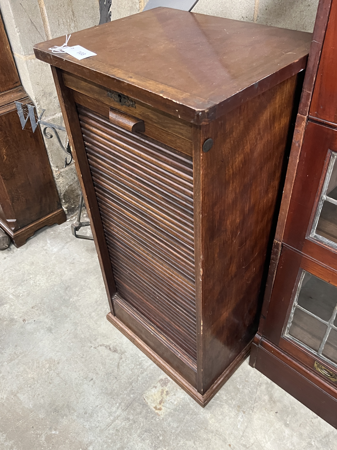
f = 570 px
If I drew a straight line from the glass pane at (307, 329) to the white paper auction tag at (78, 52), how long would it be? Report lengths in m. Use a full sentence.

The actual distance between the glass pane at (307, 329) and the white paper auction tag at (78, 52) is close to 0.845 m.

Which one is closer up, the glass pane at (307, 329) or the white paper auction tag? Use a full sentence.

The nearer to the camera, of the glass pane at (307, 329) and the white paper auction tag, is the white paper auction tag.

Tell me the depth offset from the oak cabinet at (182, 175) to the spot at (137, 365). Report lengths in m. Use a full sentence.

The spot at (137, 365) is farther from the camera than the oak cabinet at (182, 175) by 0.535 m.

Estimate depth: the spot at (305, 24). Report lengths in m. Use a full sentence.

The spot at (305, 24) appears at a camera distance of 1.268 m.

distance camera the spot at (130, 52)
Report lengths in m. Use a full sentence.

From the lens, the spot at (130, 52) is about 1.135 m away.

